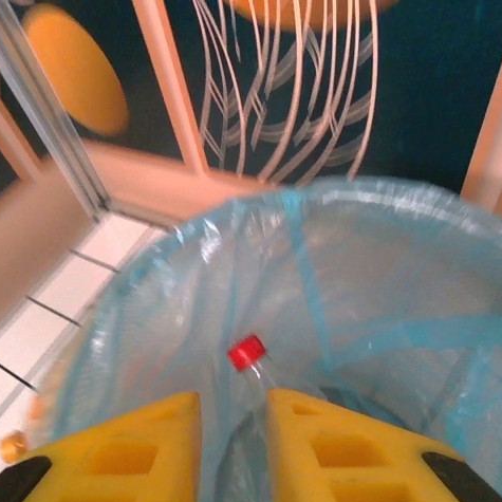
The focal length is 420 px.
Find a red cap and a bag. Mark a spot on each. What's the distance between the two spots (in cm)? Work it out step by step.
Red cap: pixel (246, 352), depth ≈ 34.3 cm
Bag: pixel (392, 307), depth ≈ 30.5 cm
Difference across the image ≈ 11.3 cm
Depth difference = 34.3 − 30.5 = 3.8 cm
Distance = √(difference across the image² + depth difference²) = √(11.3² + 3.8²) = 11.9 cm
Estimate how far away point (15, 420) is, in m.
0.517
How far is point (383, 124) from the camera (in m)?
0.392
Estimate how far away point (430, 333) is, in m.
0.292
